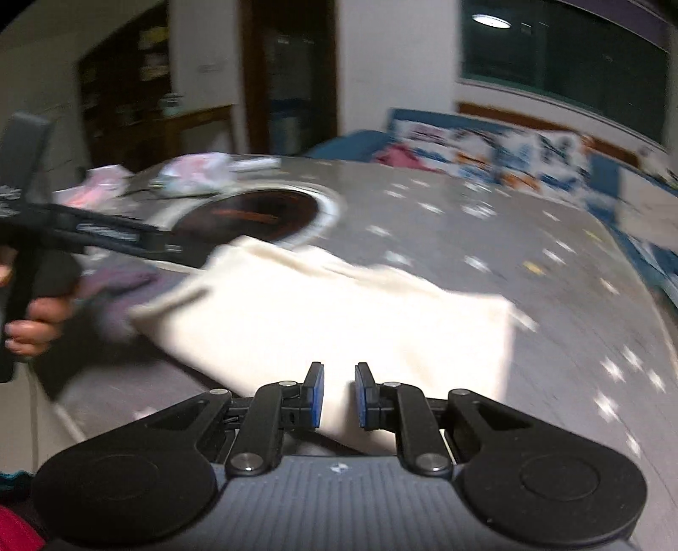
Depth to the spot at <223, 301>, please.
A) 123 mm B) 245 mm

B

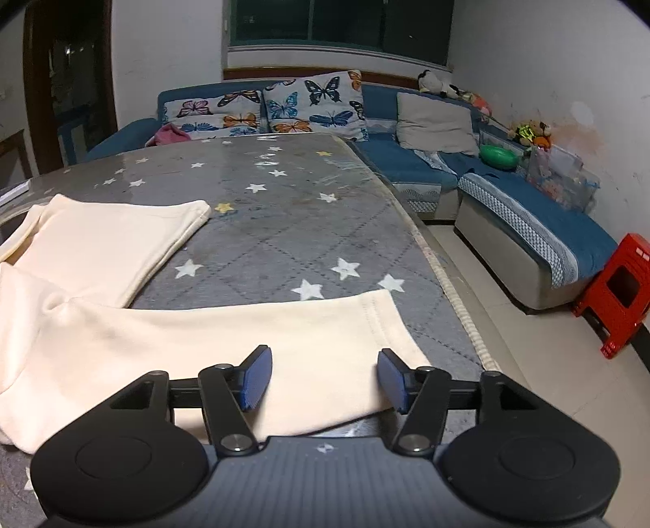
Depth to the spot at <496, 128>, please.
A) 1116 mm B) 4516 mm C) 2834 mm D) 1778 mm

D

